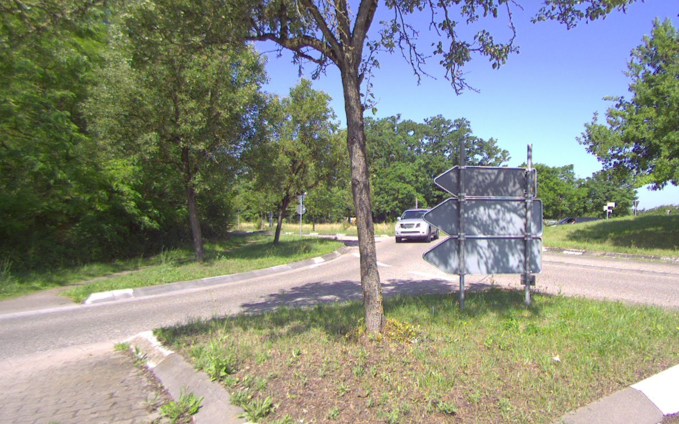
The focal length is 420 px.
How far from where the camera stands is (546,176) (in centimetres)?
5251

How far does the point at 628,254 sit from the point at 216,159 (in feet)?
41.6

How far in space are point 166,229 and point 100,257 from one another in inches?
206

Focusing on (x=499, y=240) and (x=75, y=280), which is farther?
(x=75, y=280)

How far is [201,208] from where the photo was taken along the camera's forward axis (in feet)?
74.0

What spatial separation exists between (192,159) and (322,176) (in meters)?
7.68

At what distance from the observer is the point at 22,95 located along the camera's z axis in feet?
40.4

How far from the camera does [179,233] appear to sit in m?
21.4

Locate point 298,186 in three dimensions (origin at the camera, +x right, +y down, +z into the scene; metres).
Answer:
(-1.81, -1.10, 19.07)

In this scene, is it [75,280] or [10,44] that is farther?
[75,280]

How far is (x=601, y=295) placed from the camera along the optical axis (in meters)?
7.21

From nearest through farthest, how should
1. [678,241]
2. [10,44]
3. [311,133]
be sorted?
[10,44], [678,241], [311,133]

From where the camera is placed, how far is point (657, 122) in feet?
39.6

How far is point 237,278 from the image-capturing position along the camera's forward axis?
10.3 metres

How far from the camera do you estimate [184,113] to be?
12.1 meters

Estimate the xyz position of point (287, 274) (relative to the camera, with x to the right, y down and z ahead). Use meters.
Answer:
(-1.29, 1.50, 10.65)

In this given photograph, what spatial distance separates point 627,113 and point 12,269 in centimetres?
1869

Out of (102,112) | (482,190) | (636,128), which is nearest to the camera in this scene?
(482,190)

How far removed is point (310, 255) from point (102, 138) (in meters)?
6.64

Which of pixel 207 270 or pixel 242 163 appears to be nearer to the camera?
pixel 207 270

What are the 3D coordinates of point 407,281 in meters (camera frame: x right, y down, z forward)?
(1.49, 1.45, 9.10)

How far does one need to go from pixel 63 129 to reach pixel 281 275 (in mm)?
7976

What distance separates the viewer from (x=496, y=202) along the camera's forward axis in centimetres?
573
